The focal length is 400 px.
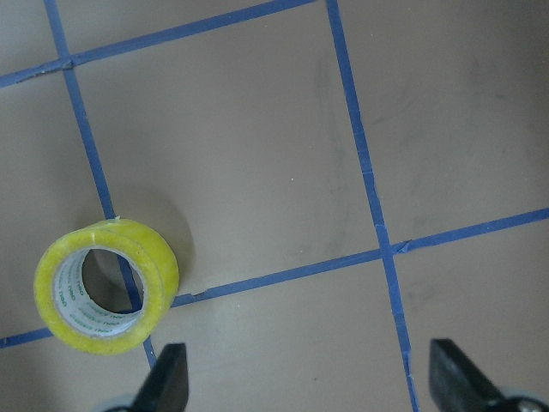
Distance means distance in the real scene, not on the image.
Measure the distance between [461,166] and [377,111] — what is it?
9.3 centimetres

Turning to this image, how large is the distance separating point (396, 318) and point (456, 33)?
0.267 meters

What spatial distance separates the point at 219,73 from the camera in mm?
358

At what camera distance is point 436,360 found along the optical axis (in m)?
0.139

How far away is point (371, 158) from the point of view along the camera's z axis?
36.6 cm

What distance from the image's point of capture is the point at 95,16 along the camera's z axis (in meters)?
0.352

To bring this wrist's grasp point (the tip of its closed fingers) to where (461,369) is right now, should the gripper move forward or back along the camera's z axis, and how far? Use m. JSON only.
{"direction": "back", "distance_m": 0.039}

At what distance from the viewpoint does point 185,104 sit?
0.362 meters

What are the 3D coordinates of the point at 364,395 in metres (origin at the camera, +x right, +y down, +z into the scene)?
(0.089, 0.189, 0.399)

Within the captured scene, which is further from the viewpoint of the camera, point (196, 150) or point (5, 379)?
point (5, 379)

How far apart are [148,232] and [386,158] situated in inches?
8.96

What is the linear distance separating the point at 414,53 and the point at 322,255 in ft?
0.656

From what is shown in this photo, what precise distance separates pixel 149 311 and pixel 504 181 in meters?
0.339

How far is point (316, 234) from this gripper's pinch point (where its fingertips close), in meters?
0.220

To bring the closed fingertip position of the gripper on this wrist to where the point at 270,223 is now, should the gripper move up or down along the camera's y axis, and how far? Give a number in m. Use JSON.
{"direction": "up", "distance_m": 0.041}

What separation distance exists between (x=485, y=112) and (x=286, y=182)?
190 mm

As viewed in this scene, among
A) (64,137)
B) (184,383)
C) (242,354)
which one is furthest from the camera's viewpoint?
(242,354)

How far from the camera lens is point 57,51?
14.05 inches

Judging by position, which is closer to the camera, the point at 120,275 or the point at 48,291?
the point at 48,291

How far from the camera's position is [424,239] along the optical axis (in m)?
0.376

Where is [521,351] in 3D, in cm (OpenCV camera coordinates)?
(24.1, 14.3, 39.0)

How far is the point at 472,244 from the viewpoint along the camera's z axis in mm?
376

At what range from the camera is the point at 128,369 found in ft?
1.316

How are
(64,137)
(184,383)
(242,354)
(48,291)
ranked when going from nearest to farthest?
(184,383) < (48,291) < (64,137) < (242,354)

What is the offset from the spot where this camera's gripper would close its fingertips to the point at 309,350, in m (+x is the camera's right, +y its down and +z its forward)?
(0.021, 0.085, 0.233)

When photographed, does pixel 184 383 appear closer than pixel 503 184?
Yes

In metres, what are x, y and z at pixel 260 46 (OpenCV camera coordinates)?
(-0.014, -0.141, 0.354)
